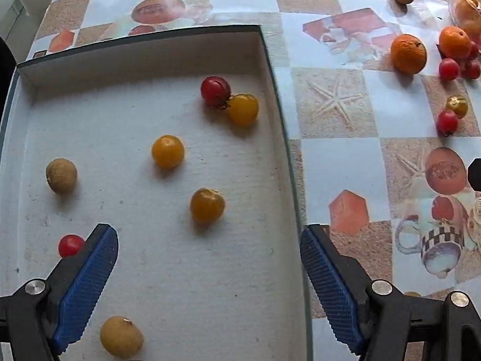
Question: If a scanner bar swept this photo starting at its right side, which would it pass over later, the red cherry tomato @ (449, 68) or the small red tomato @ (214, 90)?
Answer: The small red tomato

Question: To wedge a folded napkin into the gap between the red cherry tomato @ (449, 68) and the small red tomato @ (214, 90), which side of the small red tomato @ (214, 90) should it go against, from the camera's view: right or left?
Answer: Right

